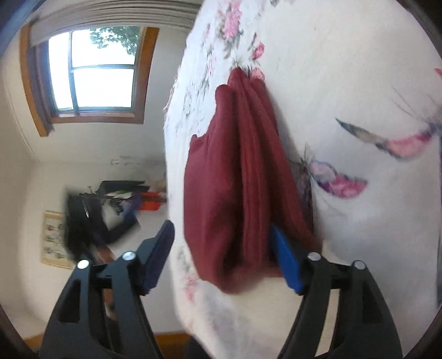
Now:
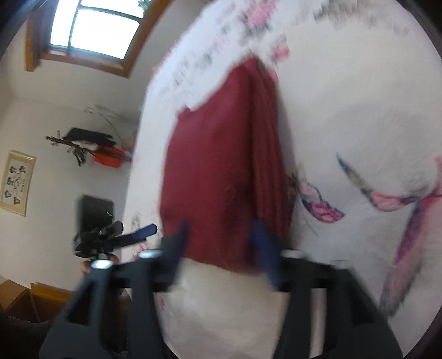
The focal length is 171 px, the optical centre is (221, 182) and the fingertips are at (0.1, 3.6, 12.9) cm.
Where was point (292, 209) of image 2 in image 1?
[311, 196]
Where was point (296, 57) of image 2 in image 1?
[271, 48]
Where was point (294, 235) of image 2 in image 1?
[320, 225]
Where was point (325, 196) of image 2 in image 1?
[340, 168]
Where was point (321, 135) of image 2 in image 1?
[315, 110]
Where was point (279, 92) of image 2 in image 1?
[268, 87]
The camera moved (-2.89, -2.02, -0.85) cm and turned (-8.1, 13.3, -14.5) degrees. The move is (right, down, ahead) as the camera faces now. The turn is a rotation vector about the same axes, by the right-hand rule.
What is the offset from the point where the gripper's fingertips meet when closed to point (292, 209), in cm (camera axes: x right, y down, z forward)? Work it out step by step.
Match in image 1: (311, 196)
Lens distortion: large, but it mostly cancels out here
With the camera's turn undone = (311, 196) rotated by (8.1, -13.3, 14.5) degrees = (262, 187)
Shift in x = 262 - 292 = -30 px
Pixels from centre = 262 - 221 = 41 px
Depth = (focal length × move right - pixels from centre × move ahead) / shift = (171 × (-2.89) - 41 × (-0.85)) / (-30) = (-494.19 - (-34.85)) / (-30) = -459.34 / (-30) = 15.3 cm
Right of the camera ≈ 6.8 cm
Down from the camera ≈ 2.6 cm
Offset = (right, down, depth) - fingertips = (6.8, 2.6, 15.3) - (0.1, 3.6, 12.9) = (6.7, -1.0, 2.4) cm
Would closing now pinch that exact spot? no
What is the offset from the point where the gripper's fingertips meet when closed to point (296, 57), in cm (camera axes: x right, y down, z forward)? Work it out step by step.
Match in image 1: (271, 48)
Lens distortion: too large to triangulate
Depth by eye ≈ 18.0 cm
Right of the camera ≈ 10.8 cm
Down from the camera ≈ -18.0 cm
Offset = (right, down, depth) - fingertips = (10.8, -18.0, 18.0) - (0.1, 3.6, 12.9) = (10.7, -21.6, 5.1) cm
Would closing now pinch that exact spot? no
